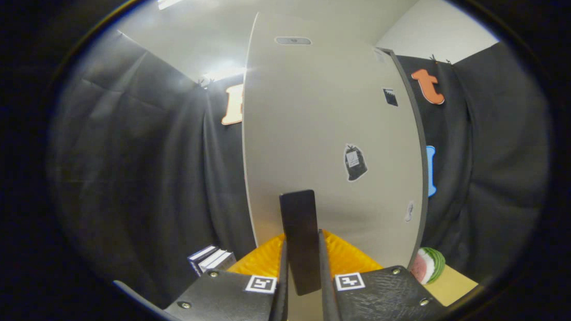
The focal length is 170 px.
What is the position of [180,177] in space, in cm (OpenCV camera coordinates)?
(-57.6, 9.8, 79.6)

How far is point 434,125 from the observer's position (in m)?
0.591

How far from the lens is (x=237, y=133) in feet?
3.171

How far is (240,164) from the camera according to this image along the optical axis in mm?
935

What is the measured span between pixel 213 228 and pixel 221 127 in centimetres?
71.7

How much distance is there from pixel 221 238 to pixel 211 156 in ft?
1.935

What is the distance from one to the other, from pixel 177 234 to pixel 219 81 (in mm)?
1145

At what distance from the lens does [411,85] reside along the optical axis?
62.8 cm

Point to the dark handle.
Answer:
(299, 238)

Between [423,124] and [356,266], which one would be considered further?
[423,124]

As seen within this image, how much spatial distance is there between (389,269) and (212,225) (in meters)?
1.075

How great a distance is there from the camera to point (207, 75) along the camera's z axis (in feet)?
3.410

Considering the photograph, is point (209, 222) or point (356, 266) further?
point (209, 222)

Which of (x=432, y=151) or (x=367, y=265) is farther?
(x=432, y=151)

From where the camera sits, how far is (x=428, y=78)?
0.582 meters

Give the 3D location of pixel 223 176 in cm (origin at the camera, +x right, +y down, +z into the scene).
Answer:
(-37.0, 10.3, 95.2)

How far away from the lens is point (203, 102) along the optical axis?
1035 mm

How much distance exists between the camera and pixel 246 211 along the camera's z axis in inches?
35.21
